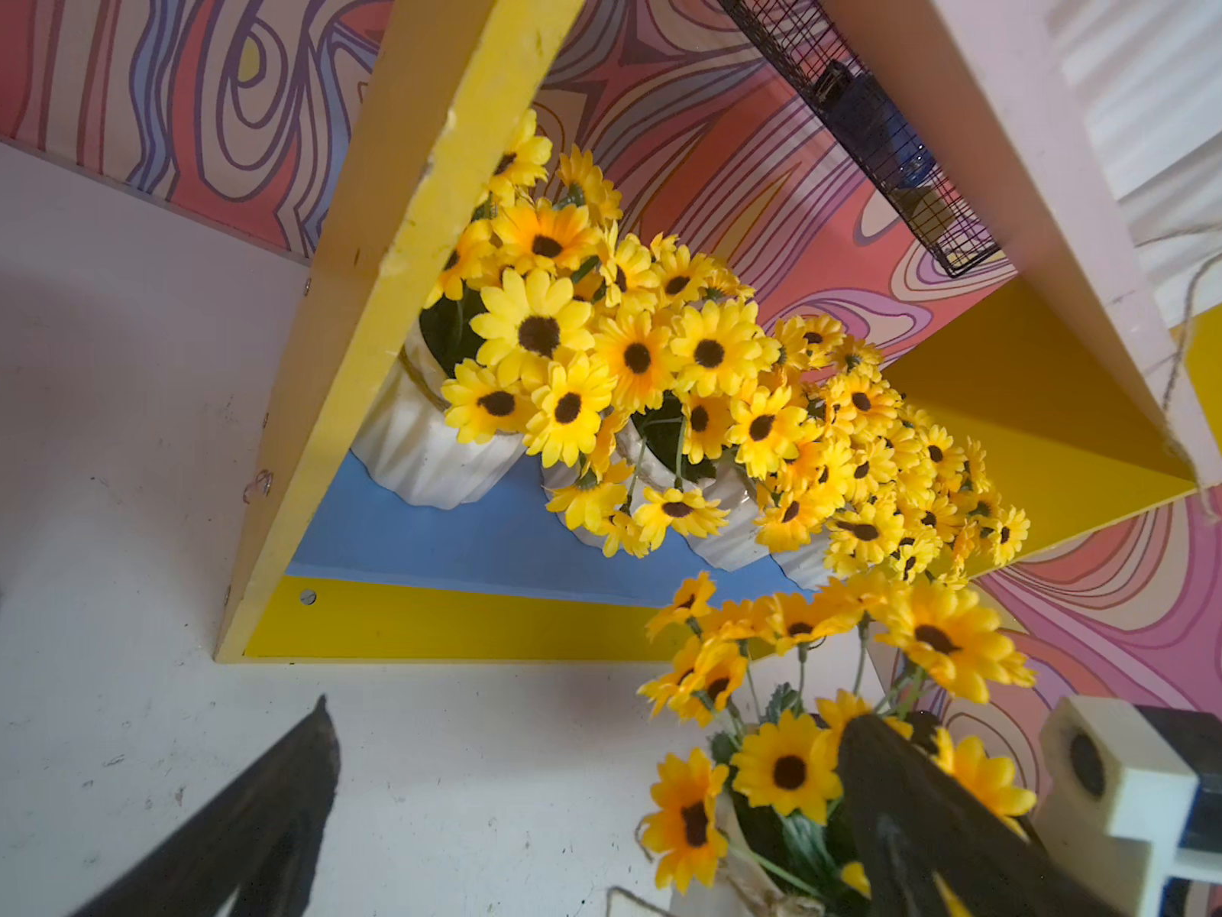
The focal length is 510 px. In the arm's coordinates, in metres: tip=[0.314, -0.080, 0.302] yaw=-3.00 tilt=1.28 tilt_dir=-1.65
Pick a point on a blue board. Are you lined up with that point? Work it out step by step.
Blue board: pixel (493, 545)
Spot straight below the gripper: (253, 876)
Error right in the picture ≈ 0.043 m
Error up in the picture ≈ 0.130 m
Picture right, in the arm's axes = (cos(yaw), sin(yaw)) = (cos(-3.00), sin(-3.00)) = (-0.990, -0.141)
Picture up, in the arm's axes = (-sin(yaw), cos(yaw)) = (0.141, -0.990)
Move = error right · picture right + error up · picture up = 0.043 · (-0.990, -0.141) + 0.130 · (0.141, -0.990) = (-0.024, -0.135) m
Target = tip + move = (0.314, -0.080) + (-0.024, -0.135) = (0.290, -0.215) m
Length of the move = √((-0.024)² + (-0.135)²) = 0.137 m
Lined up (within 0.02 m)? 0.137 ≥ 0.02, so no
